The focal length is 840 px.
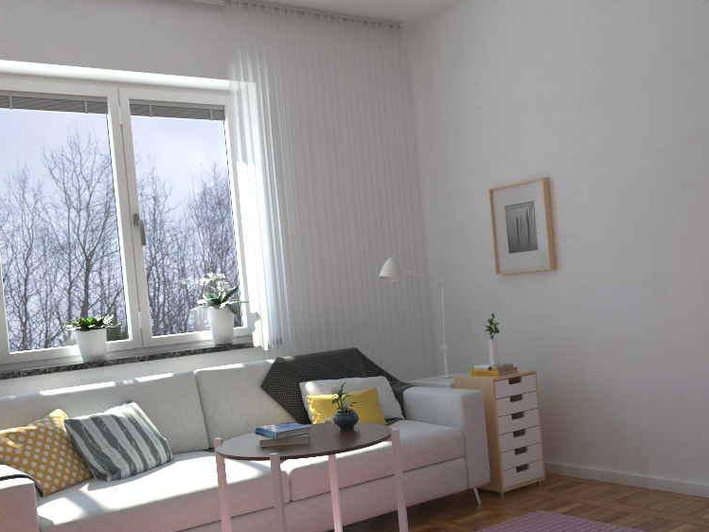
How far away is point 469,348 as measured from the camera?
5396mm

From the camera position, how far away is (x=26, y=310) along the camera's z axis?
4374 mm

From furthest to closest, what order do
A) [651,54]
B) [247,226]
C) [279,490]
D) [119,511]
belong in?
[247,226]
[651,54]
[119,511]
[279,490]

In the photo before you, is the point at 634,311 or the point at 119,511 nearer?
the point at 119,511

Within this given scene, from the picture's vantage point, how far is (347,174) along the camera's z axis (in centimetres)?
525

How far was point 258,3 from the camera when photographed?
16.2ft

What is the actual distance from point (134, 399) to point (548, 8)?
307 cm

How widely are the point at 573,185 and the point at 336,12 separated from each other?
1.85 m

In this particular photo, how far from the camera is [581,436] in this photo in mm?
4696

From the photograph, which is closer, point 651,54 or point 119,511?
point 119,511

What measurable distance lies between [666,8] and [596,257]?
130 cm

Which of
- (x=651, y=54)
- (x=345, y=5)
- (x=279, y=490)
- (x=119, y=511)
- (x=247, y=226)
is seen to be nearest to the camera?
(x=279, y=490)

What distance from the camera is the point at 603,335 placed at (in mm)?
4544

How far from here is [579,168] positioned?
4.62 meters

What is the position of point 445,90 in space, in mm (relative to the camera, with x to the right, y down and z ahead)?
(585, -1126, 5452)

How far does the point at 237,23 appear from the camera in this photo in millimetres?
4852

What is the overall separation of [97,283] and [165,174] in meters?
0.75

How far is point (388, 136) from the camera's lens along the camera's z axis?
5.49 metres

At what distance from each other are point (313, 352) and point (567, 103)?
203cm

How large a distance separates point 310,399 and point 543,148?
1.96 m

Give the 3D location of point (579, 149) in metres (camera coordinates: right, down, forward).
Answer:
(1.24, -0.64, 4.62)

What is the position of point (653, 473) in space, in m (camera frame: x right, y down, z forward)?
(1.57, 1.09, 4.33)

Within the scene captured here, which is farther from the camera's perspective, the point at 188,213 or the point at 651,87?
the point at 188,213
